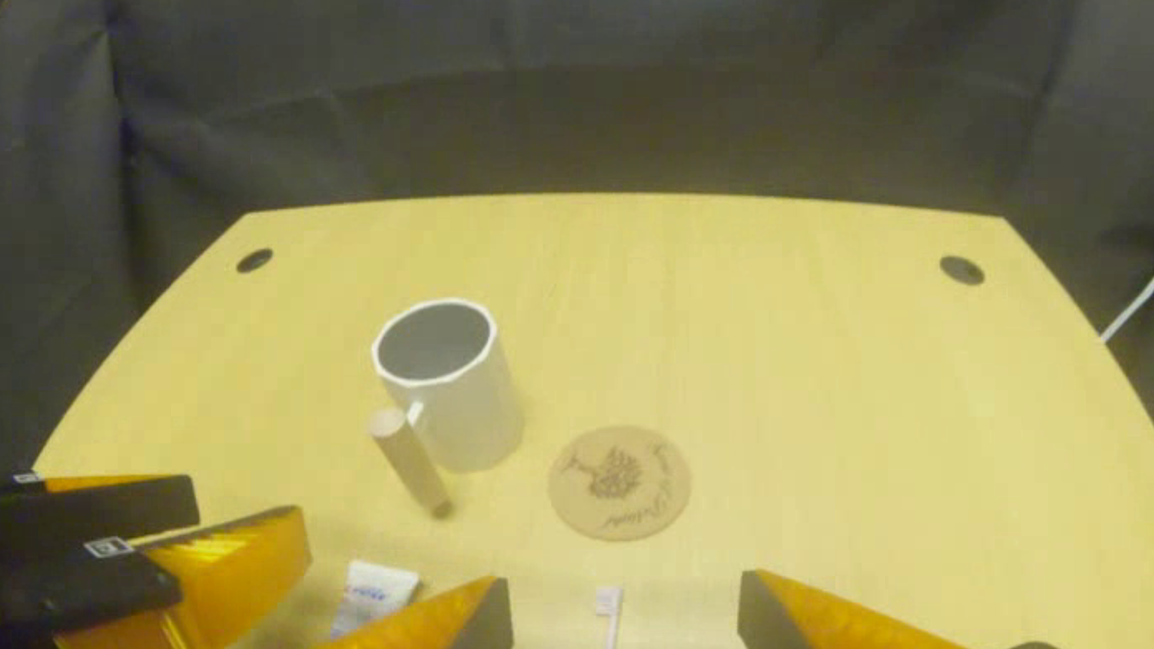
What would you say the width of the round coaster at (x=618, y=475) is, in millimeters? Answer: Around 83 millimeters across.
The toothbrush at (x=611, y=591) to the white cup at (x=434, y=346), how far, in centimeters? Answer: About 19 centimeters, straight-line.
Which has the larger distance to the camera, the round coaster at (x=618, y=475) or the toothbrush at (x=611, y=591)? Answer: The round coaster, I'd say.
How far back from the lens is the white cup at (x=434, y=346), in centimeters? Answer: Estimated at 32 centimeters.
